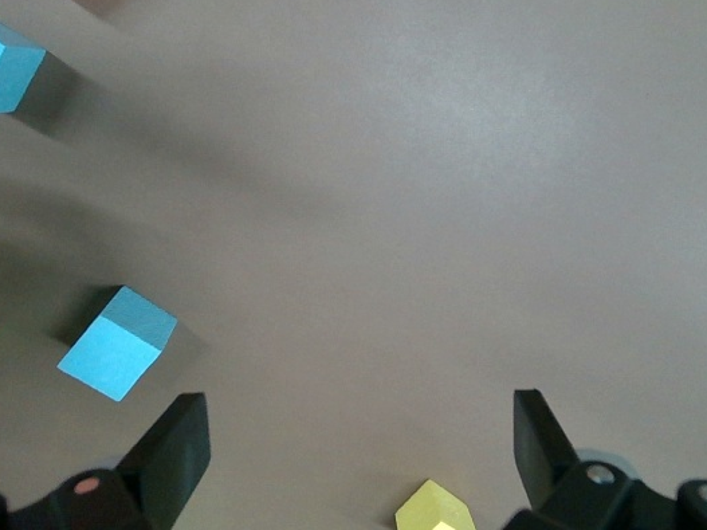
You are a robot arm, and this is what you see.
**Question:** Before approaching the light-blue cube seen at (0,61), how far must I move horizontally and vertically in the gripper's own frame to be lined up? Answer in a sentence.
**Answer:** The gripper should go 26.9 cm left and 14.2 cm up.

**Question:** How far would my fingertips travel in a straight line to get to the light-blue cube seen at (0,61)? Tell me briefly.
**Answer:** Approximately 37.7 cm.

